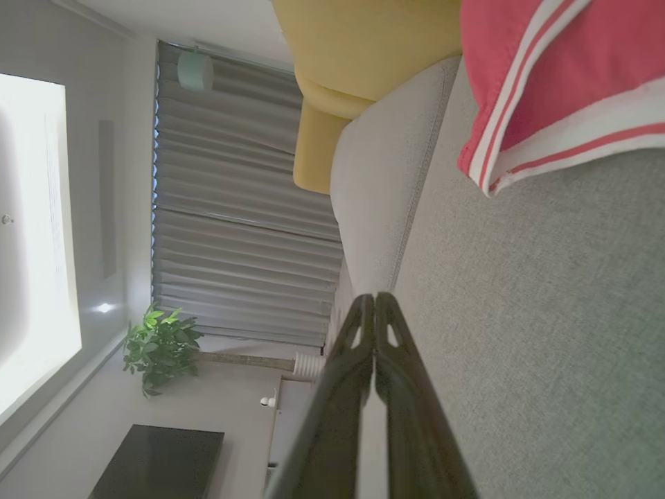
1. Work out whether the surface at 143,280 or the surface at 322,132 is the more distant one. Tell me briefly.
Farther: the surface at 143,280
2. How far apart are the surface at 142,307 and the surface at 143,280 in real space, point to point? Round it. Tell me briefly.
That's roughly 1 ft.
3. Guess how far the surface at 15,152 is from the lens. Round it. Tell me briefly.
The depth is 8 ft.
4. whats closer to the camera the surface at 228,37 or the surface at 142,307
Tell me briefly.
The nearer one is the surface at 228,37.
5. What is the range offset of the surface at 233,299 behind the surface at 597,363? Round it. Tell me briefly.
13 ft behind.
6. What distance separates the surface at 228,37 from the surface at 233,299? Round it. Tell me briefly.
Looks like 8 ft.
